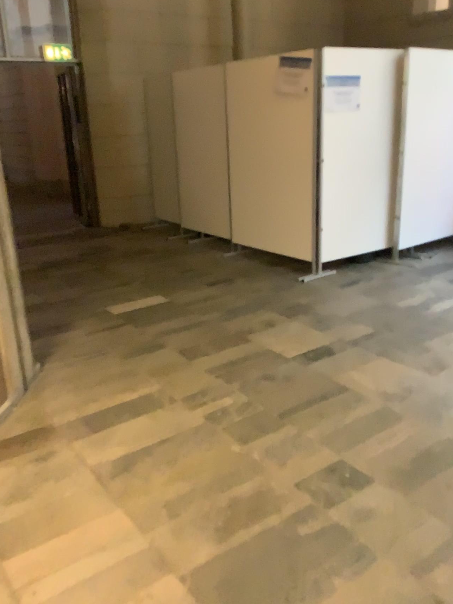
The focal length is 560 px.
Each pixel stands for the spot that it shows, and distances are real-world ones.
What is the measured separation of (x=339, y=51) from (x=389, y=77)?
0.61m

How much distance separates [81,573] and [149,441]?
0.79 meters

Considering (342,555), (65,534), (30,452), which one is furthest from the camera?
(30,452)

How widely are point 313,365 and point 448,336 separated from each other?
0.98 m

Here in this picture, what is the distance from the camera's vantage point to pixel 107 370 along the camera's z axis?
133 inches

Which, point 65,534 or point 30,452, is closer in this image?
point 65,534

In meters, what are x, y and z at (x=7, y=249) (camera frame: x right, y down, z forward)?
(-1.13, -0.27, 2.89)

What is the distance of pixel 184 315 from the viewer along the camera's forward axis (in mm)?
4257

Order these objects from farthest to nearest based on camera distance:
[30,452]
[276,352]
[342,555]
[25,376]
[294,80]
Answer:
[294,80] > [276,352] > [25,376] > [30,452] > [342,555]

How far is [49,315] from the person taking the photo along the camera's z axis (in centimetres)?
432

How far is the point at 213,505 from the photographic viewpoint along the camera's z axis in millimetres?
2195

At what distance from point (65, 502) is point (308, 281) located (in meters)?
3.12

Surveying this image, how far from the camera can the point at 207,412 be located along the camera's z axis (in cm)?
287

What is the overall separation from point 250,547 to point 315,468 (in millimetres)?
524

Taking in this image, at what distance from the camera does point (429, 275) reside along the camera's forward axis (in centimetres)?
484

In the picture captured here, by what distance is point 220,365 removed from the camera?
11.2 feet

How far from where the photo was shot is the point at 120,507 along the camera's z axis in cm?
221

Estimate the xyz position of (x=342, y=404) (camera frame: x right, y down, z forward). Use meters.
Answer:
(0.59, 0.53, 2.87)

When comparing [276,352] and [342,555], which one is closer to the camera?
[342,555]

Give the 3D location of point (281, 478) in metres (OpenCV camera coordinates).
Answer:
(0.23, 0.73, 2.33)

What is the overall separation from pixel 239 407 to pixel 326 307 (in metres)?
1.60

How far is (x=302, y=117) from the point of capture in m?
4.77

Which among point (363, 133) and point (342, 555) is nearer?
point (342, 555)
